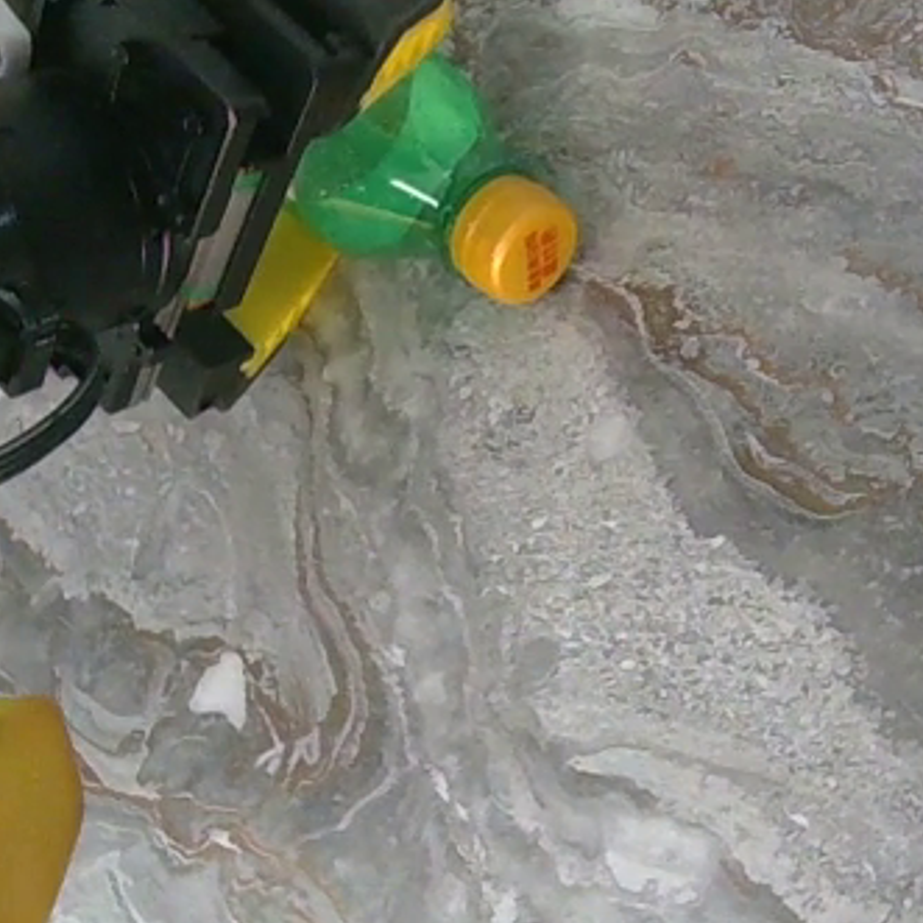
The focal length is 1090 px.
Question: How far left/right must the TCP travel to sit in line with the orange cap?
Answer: left: 21 mm

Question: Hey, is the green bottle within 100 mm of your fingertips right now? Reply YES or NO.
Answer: NO

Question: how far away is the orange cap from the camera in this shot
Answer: 261 mm

